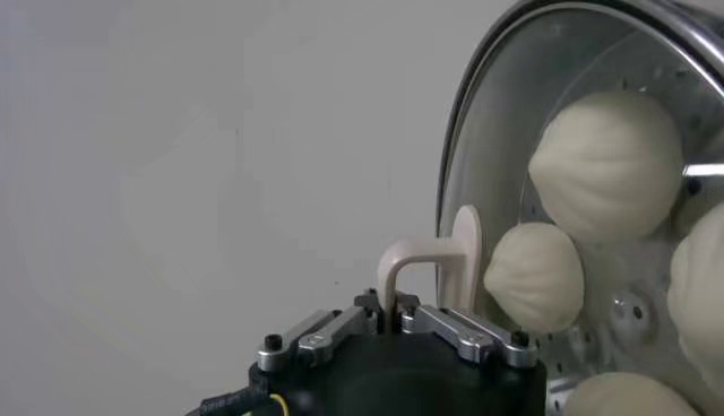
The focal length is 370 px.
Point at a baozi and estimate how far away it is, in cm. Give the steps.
Pixel: (604, 167)
Opposite edges: (596, 93), (615, 240)
Apparent span = sqrt((615 - 596)^2 + (240 - 93)^2) = 148 px
Actual span ≈ 7.8 cm
Depth = focal length * actual span / apparent span = 370 * 7.8 / 148 = 19.5 cm
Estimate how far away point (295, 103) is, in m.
0.527
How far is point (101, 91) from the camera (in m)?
0.516
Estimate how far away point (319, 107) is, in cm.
52.9
